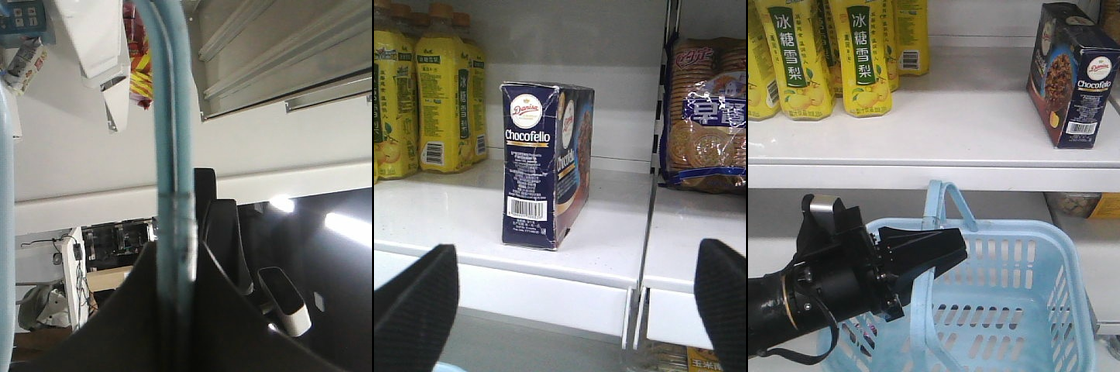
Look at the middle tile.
Determine whether the gripper is lined up with the box at (545, 162) to a tolerance of 1.5 cm. Answer yes or no. -> No
How far must the fingertips go to be at the blue cookie bag at (739, 117)? -> 38.5 cm
Along the line the hand is pointing, how far ahead of the fingertips does the box at (545, 162) lie? -> 15.4 cm
